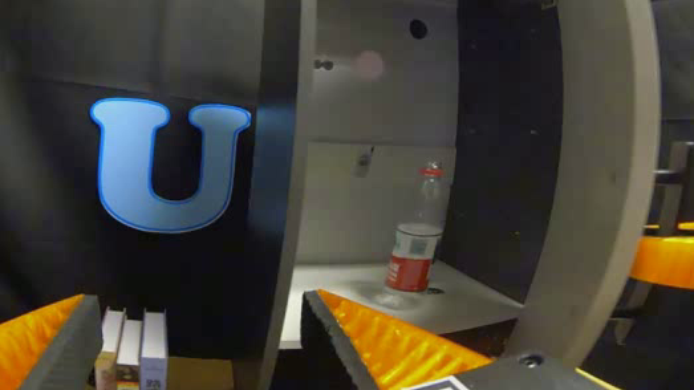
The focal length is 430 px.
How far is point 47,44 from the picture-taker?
62.0 cm

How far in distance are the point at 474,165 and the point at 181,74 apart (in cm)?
58.7

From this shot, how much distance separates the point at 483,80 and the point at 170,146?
23.60 inches

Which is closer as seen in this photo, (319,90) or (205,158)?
(319,90)

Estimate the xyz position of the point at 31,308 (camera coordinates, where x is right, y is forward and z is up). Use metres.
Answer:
(-0.651, 0.732, -0.340)

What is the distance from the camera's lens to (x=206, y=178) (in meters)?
0.803

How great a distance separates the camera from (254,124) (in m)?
0.816

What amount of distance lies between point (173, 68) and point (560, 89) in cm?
69.1

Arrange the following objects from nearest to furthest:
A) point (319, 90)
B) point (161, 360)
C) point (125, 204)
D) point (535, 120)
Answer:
point (161, 360) < point (535, 120) < point (319, 90) < point (125, 204)

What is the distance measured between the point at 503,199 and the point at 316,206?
30.5 cm

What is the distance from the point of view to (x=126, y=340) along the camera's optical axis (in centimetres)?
51.9

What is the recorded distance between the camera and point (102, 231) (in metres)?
0.752

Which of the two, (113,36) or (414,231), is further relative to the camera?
(113,36)

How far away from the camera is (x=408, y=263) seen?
0.573 metres

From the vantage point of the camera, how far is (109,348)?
0.488 m

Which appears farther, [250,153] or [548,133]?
[250,153]

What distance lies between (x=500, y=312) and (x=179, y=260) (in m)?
0.619

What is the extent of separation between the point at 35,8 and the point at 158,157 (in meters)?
0.443

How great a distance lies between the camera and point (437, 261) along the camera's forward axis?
79.5 cm

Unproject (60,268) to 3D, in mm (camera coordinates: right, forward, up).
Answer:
(-568, 734, -211)

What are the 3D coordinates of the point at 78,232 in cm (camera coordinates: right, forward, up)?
(-52.2, 73.3, -11.3)

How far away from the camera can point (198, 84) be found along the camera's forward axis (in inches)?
30.22

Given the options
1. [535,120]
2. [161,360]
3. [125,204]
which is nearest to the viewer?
[161,360]
